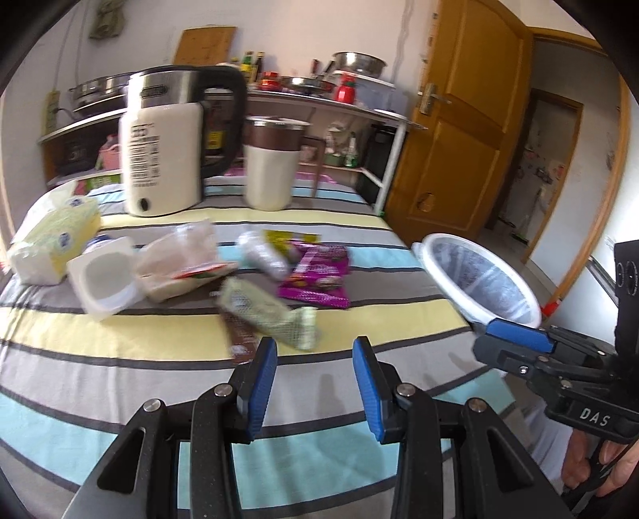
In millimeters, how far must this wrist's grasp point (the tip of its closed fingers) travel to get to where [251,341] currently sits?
59

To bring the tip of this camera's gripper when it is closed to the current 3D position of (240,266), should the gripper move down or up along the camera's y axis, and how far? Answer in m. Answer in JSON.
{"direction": "up", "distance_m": 0.047}

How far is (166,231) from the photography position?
268mm

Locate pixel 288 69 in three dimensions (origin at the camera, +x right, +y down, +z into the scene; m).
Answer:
(-0.148, -1.106, 0.933)

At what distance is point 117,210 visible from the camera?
0.288 meters

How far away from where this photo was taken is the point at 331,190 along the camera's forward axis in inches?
18.87

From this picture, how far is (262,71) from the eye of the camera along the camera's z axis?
907mm

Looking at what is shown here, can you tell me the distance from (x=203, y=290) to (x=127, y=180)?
232 mm

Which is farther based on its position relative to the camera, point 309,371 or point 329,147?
point 329,147

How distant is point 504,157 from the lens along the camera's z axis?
3.524 feet

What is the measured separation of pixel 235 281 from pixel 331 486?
158mm

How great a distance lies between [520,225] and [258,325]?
3.910m

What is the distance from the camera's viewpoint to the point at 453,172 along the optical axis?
1.144 meters

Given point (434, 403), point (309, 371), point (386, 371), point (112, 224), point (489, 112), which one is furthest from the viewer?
point (489, 112)

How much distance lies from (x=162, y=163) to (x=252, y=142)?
12.8 cm

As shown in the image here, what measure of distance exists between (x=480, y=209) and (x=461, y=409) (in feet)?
5.620

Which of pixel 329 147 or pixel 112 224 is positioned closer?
pixel 112 224

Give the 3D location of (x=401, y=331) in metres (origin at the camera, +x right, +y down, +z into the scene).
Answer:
(0.078, 0.048, 0.213)

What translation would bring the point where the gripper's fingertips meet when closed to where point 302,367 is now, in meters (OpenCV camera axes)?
(-0.010, 0.028, 0.037)

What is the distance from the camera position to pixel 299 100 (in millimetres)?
779

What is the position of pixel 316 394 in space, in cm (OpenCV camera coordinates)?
(0.0, 7.7, 15.2)

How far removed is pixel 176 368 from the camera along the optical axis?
143 millimetres

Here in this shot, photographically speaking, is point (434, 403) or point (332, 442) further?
point (332, 442)

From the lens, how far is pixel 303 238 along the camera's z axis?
0.235 meters

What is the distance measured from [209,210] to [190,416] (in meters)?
0.320

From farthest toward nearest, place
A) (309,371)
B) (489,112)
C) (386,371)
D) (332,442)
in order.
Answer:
(489,112) → (309,371) → (332,442) → (386,371)

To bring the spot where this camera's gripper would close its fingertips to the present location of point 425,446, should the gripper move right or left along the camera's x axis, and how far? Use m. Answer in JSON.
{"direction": "right", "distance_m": 0.030}
